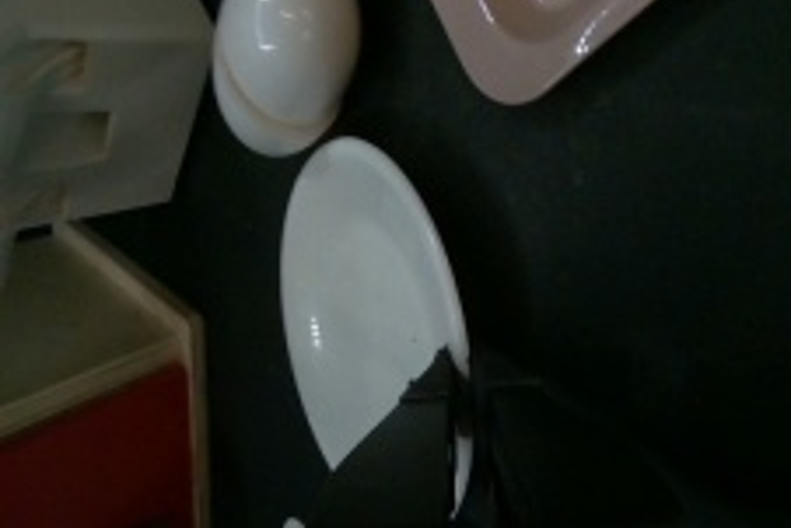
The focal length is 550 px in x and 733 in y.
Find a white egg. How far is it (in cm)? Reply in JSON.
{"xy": [288, 36], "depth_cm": 14.0}
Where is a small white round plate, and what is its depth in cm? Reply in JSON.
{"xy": [369, 288], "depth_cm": 17.1}
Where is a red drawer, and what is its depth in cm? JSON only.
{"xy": [120, 466], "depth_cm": 23.5}
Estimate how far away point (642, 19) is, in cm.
11.8
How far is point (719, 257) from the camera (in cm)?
11.7
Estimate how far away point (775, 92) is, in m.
0.106
